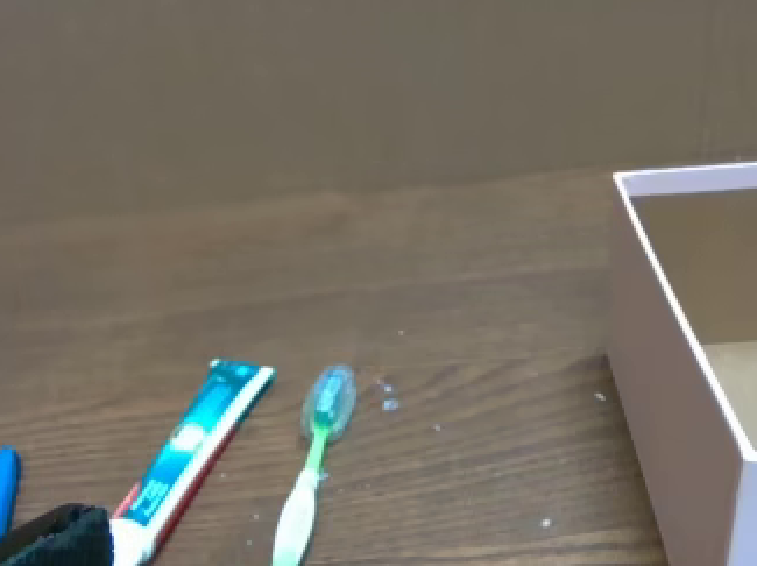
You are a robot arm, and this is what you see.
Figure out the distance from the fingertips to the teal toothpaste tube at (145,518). 24.7 centimeters
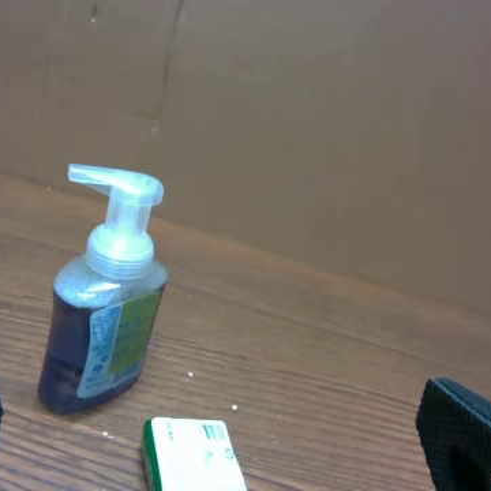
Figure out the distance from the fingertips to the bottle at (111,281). 18.5 centimeters
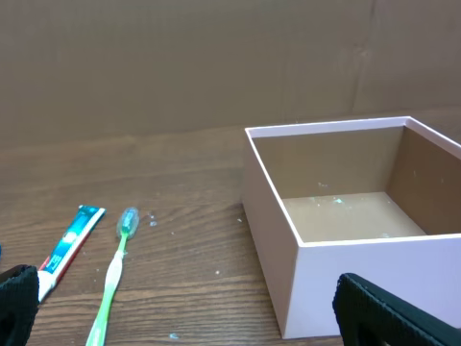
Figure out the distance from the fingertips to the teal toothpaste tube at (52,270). 24.6 centimeters
